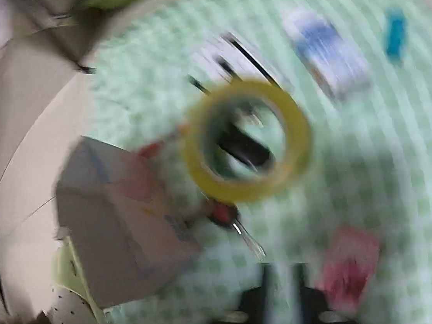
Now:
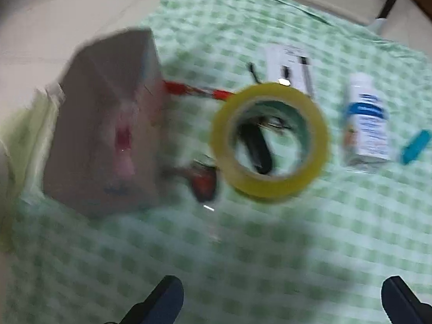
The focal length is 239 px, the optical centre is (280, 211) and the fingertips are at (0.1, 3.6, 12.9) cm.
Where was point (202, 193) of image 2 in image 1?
[225, 220]
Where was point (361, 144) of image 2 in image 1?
[331, 77]
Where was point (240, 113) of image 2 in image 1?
[205, 136]
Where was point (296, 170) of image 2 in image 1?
[289, 145]
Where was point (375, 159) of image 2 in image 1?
[357, 80]
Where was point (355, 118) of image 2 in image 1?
[313, 58]
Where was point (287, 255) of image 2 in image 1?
[330, 228]
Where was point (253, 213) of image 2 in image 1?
[279, 208]
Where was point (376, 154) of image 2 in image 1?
[355, 76]
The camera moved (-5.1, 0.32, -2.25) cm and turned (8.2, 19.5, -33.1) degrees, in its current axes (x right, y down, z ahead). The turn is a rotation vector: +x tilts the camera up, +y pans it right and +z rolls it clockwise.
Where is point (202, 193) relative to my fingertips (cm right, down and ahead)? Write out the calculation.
Match in image 1: (225, 220)
Lens distortion: small
With the camera's turn undone = (225, 220) rotated by (-8.2, -19.5, 33.1) degrees = (127, 195)
Disparity in x = 127 - 202 = -75 px
Pixels from centre = 127 - 280 = -153 px
Depth = (focal length * move right - pixels from centre * move ahead) / disparity = (239 * (-5.1) - (-153) * (-2.25)) / (-75) = (-1218.9 - 344.25) / (-75) = -1563.15 / (-75) = 20.8 cm
Right of the camera ≈ -7.2 cm
Down from the camera ≈ -1.6 cm
From the fingertips = (right, down, depth) - fingertips = (-7.2, -1.6, 20.8) - (0.1, 3.6, 12.9) = (-7.3, -5.2, 7.9) cm
Would closing now pinch that exact spot? no
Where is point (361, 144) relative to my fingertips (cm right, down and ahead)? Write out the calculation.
Match in image 1: (331, 77)
Lens distortion: too large to triangulate
Depth by eye ≈ 22.8 cm
Right of the camera ≈ 8.3 cm
Down from the camera ≈ -6.9 cm
From the fingertips = (right, down, depth) - fingertips = (8.3, -6.9, 22.8) - (0.1, 3.6, 12.9) = (8.2, -10.5, 9.9) cm
Would closing now pinch that exact spot? no
